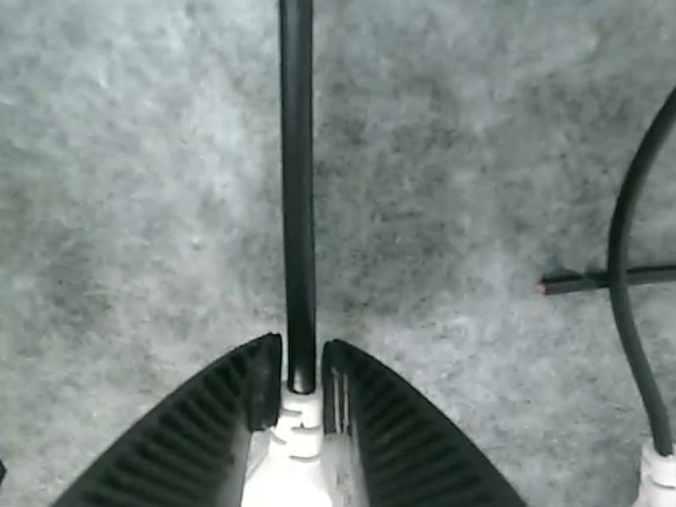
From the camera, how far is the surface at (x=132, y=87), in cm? approx. 11.3 centimetres
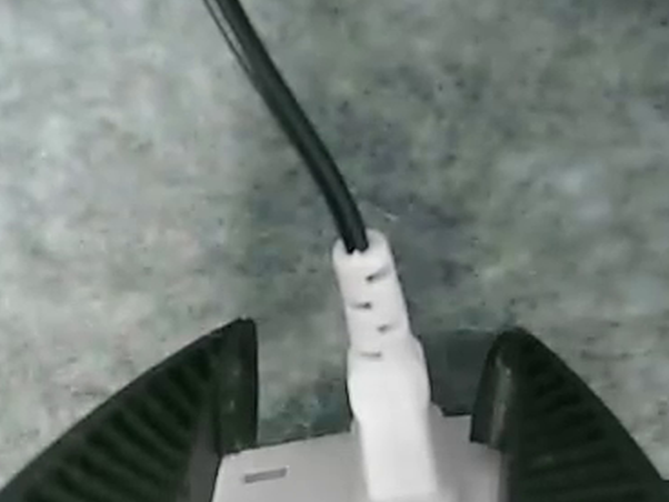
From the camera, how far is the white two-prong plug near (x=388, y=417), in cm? approx. 10.4 centimetres
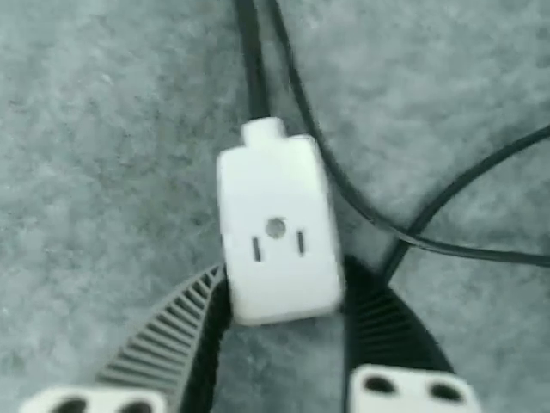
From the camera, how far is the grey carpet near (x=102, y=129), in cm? approx. 12.6 centimetres
